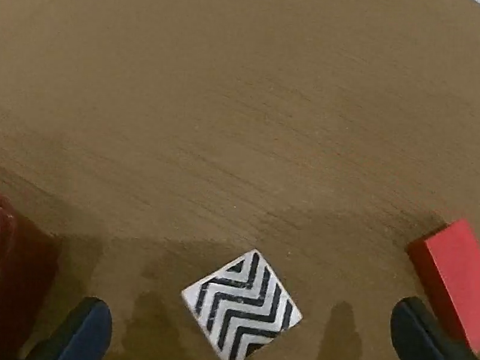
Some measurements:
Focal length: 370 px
Q: Sweeping your eyes across this photo in one direction, from which side, left or right, should you start so that the black-and-white zigzag block @ (241, 314) is seen before the red block @ (464, 283)?
A: left
Q: In a list sorted by increasing x-coordinate, would an object exactly at the image centre come after or before the red block @ (464, 283)?
A: before
